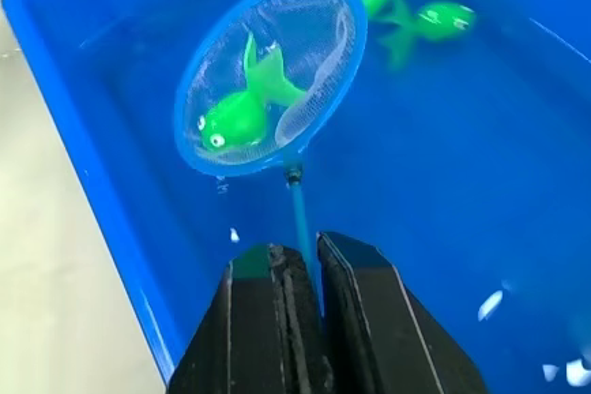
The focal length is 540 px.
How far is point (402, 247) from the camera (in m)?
0.194
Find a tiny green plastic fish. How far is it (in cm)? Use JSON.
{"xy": [444, 19], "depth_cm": 21.1}
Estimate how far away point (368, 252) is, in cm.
7.9
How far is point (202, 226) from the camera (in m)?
0.218
